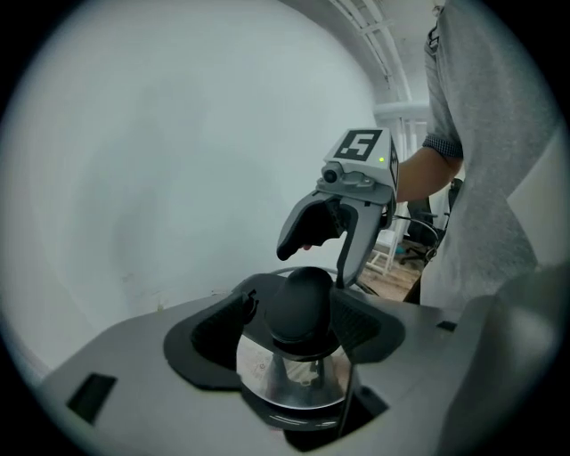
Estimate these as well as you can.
Input: Need the farther of point <265, 178> and point <206, 248> from the camera.
Output: Point <265, 178>
